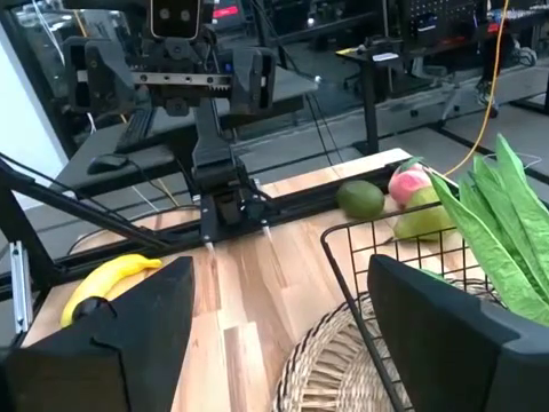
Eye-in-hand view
Question: If the green fruit at (360, 196) and the banana at (126, 264) traded places, would the banana at (126, 264) end up to the right or left of the green fruit at (360, 196)?
Answer: right

Question: What sign is the banana at (126, 264)'s horizontal offset from centre if leftward counts as positive, positive or negative?
Answer: positive

Question: Using top-left origin pixel coordinates, which of the banana at (126, 264) or the green fruit at (360, 196) has the maximum vertical coordinate?
Answer: the banana

Question: Pushing the green fruit at (360, 196) from its left side in the image, would it travel toward the edge or the middle of the photo?
Answer: the edge

